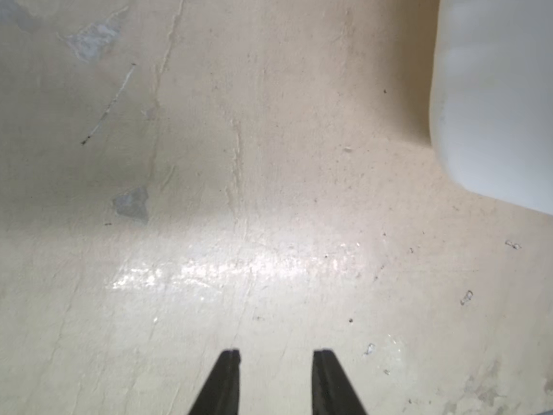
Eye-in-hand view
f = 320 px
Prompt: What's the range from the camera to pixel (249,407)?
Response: 19.7 centimetres.

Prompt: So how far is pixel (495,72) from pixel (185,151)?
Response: Around 13.7 centimetres, point to point.

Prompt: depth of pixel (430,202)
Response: 20.1 centimetres from the camera.

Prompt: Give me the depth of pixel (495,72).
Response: Pixel (495,72) sits about 12.3 centimetres away.

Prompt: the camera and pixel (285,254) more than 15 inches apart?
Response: no

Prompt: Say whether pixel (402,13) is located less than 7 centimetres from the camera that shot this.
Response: no

